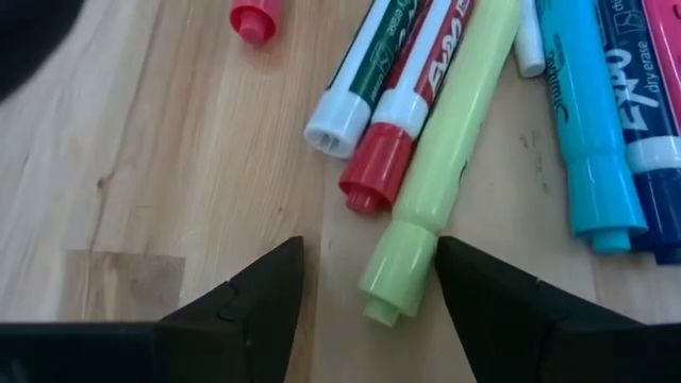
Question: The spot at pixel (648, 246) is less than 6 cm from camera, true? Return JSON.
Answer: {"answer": false}

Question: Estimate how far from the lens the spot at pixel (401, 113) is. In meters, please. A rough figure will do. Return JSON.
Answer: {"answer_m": 0.10}

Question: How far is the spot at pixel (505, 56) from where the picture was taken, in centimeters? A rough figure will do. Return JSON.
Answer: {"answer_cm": 12}

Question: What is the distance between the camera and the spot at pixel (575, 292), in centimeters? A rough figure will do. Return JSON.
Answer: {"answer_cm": 10}

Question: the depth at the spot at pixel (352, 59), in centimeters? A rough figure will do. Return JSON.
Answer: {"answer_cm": 11}

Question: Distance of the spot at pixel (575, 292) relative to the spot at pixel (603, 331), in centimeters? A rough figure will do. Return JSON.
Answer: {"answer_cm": 6}

